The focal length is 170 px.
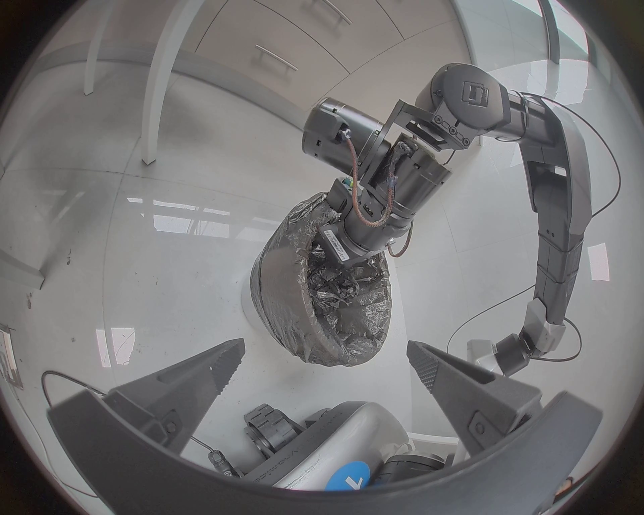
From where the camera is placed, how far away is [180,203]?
30.2 cm

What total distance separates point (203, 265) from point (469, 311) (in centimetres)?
119.1

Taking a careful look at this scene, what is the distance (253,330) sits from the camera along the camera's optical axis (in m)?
0.361

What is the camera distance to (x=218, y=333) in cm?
30.4

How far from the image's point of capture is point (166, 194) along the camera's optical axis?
279mm

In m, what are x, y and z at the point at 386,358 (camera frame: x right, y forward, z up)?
(0.319, 0.749, -0.497)

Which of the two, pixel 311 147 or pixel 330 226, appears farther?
pixel 330 226

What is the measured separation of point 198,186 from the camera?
336mm

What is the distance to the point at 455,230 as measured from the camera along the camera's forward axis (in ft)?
2.742

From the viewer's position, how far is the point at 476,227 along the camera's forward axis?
0.752 metres

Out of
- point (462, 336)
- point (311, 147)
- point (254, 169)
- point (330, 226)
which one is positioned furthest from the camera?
point (462, 336)

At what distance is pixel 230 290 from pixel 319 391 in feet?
1.246

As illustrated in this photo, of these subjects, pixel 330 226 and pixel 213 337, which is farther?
pixel 213 337

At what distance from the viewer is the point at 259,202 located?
1.502 ft

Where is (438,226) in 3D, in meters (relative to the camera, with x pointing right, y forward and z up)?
(0.692, 0.907, 0.188)

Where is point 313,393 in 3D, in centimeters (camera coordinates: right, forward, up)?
(-2.4, 41.3, -38.2)

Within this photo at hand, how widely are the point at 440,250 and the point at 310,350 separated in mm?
1008

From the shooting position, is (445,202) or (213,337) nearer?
(213,337)

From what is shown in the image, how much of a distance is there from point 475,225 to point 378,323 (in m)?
0.934

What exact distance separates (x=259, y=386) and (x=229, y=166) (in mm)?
556

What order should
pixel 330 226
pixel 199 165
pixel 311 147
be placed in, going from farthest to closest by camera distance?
pixel 199 165, pixel 330 226, pixel 311 147

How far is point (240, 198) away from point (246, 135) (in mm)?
248

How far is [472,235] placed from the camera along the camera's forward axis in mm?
771
